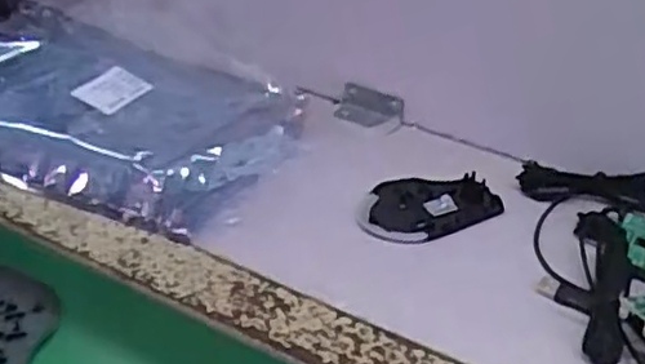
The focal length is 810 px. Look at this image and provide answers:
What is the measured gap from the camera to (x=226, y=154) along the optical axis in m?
0.624

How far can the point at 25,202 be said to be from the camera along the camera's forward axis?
59.4 cm

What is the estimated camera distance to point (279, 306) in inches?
19.80

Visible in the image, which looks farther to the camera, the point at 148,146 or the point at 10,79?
the point at 10,79

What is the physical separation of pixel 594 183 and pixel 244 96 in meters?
0.290

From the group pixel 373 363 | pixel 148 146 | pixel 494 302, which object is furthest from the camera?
pixel 148 146

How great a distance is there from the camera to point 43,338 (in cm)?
47.5

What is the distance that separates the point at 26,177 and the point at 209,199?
138mm

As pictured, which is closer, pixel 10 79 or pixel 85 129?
pixel 85 129

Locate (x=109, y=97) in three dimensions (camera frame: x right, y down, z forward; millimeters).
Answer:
(-169, -67, 648)

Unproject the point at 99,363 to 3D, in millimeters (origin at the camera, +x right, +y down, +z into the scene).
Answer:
(-123, 100, 458)

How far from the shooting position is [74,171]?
60.0 cm

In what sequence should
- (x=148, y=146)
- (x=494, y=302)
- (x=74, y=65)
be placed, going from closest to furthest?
(x=494, y=302)
(x=148, y=146)
(x=74, y=65)

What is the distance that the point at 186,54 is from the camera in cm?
75.3

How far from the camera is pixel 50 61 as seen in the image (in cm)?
69.9

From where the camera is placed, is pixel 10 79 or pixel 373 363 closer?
pixel 373 363

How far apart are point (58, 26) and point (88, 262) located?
0.333m

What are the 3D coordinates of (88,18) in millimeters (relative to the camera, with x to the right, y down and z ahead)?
(-223, -156, 775)

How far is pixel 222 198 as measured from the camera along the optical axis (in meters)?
0.612

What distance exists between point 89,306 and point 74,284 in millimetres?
26

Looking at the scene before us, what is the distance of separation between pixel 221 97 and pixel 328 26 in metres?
0.137

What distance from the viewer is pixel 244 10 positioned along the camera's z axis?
0.759 metres
